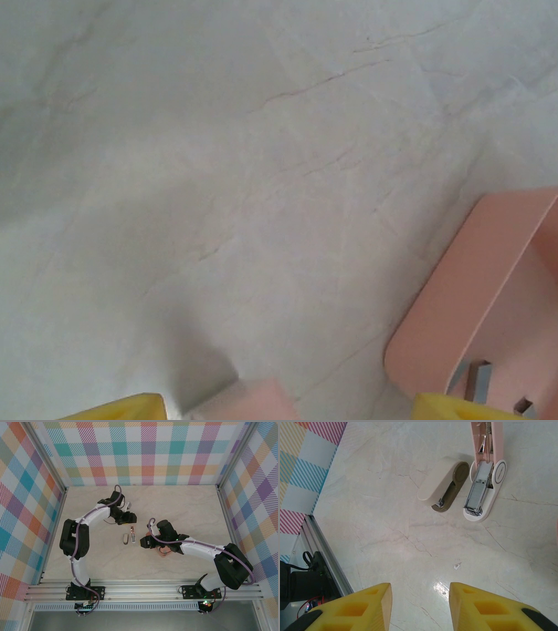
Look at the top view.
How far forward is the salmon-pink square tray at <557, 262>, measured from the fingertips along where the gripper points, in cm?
Around 16.2cm forward.
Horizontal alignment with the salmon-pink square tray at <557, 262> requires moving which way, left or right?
The answer is right.
